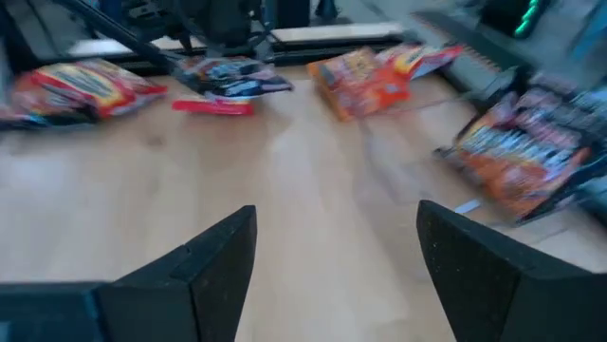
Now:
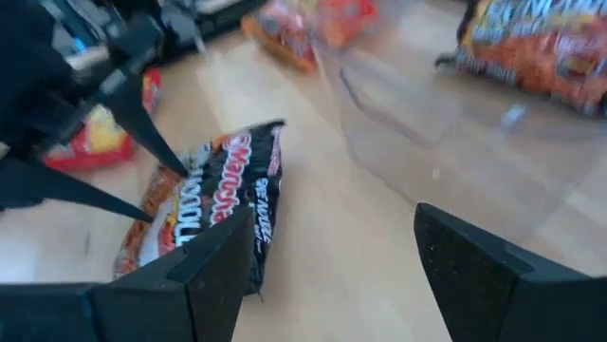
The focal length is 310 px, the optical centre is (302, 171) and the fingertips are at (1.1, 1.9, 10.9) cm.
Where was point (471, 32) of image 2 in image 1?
[463, 141]
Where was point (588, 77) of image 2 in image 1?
[519, 198]
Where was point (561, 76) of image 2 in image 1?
[503, 192]
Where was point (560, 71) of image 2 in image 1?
[503, 189]
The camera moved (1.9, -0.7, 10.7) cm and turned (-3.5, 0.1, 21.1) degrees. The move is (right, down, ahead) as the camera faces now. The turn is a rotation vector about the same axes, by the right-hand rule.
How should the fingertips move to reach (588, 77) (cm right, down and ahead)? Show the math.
In image 1: (519, 198)
Lens distortion: small
With the camera's turn undone = (519, 198) rotated by (3.5, -0.1, -21.1) degrees = (511, 99)
Shift in x = 511 - 588 = -77 px
Pixels from centre = 511 - 302 = 209 px
Depth = (focal length * move right - pixels from centre * move ahead) / shift = (310 * 1.9 - 209 * 10.7) / (-77) = (589 - 2236.3) / (-77) = -1647.3 / (-77) = 21.4 cm
Right of the camera: about 20.0 cm
Down from the camera: about -6.5 cm
From the fingertips = (right, down, depth) - fingertips = (20.0, -6.5, 21.4) - (1.1, 1.9, 10.9) = (18.9, -8.4, 10.5) cm
Between the fingers? no
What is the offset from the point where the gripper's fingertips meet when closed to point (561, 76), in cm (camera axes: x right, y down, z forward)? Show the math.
In image 1: (503, 192)
Lens distortion: small
With the camera's turn undone = (503, 192) rotated by (3.5, -0.1, -21.1) degrees = (494, 100)
Shift in x = 494 - 561 = -67 px
Pixels from centre = 494 - 302 = 192 px
Depth = (focal length * move right - pixels from centre * move ahead) / shift = (310 * 1.9 - 192 * 10.7) / (-67) = (589 - 2054.4) / (-67) = -1465.4 / (-67) = 21.9 cm
Right of the camera: about 18.6 cm
Down from the camera: about -6.7 cm
From the fingertips = (right, down, depth) - fingertips = (18.6, -6.7, 21.9) - (1.1, 1.9, 10.9) = (17.5, -8.6, 11.0) cm
Between the fingers? no
